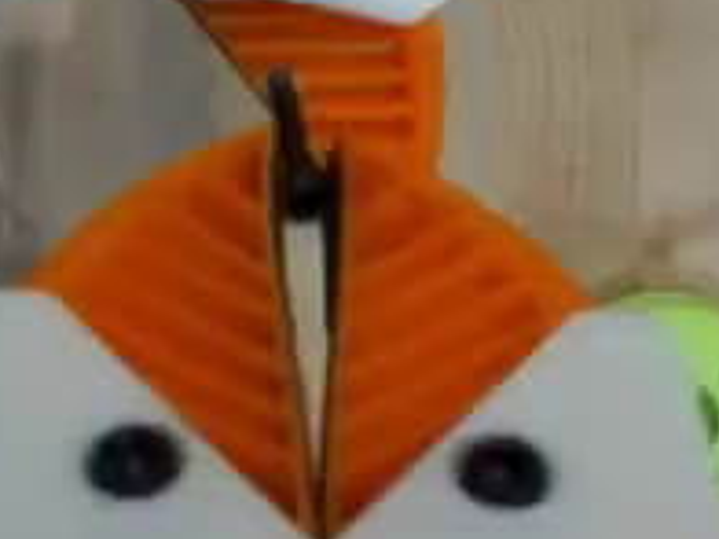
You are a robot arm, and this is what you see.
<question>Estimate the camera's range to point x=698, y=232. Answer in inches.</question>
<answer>Roughly 18.5 in.</answer>
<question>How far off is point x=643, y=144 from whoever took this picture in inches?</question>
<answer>Somewhere near 17.8 in.</answer>
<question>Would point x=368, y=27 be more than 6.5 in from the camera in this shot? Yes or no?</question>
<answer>Yes.</answer>
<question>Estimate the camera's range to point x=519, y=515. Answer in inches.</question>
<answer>Its depth is about 5.4 in.</answer>
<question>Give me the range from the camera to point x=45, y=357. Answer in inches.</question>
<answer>6.0 in, roughly.</answer>
